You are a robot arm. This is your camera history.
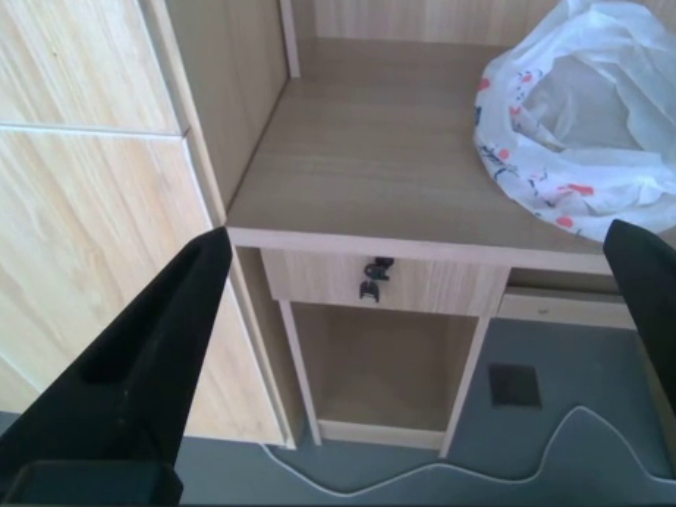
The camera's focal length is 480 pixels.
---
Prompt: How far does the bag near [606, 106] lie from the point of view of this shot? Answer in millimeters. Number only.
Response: 621

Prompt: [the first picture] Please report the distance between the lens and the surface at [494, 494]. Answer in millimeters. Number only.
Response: 937

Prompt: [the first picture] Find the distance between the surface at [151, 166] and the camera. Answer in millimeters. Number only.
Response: 476

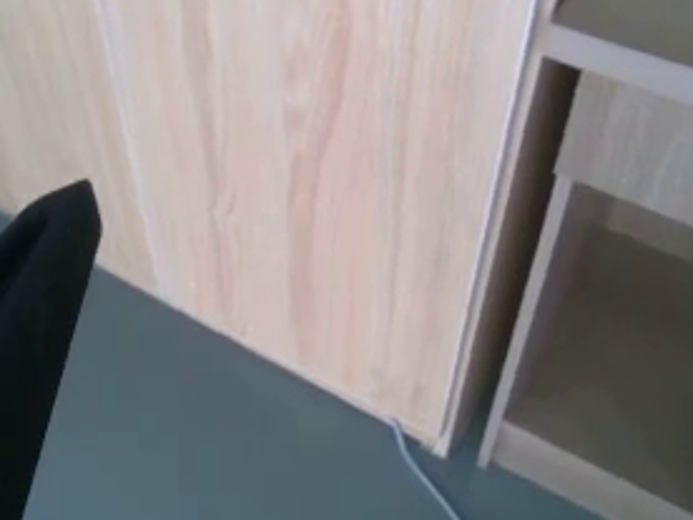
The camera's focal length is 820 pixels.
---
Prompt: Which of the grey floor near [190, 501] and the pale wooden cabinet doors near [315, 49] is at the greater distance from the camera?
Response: grey floor

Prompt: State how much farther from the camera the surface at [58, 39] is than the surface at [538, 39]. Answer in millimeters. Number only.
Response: 267

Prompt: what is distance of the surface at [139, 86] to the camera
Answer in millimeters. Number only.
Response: 845

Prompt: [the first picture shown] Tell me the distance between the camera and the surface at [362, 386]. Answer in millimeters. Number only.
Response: 979

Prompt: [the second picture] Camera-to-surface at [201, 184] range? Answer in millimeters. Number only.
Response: 904

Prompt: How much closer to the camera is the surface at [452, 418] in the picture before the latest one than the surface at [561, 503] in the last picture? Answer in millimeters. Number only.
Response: 203

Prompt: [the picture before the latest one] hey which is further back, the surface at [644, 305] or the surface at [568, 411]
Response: surface at [568, 411]

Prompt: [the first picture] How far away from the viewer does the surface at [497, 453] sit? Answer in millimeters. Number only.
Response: 983

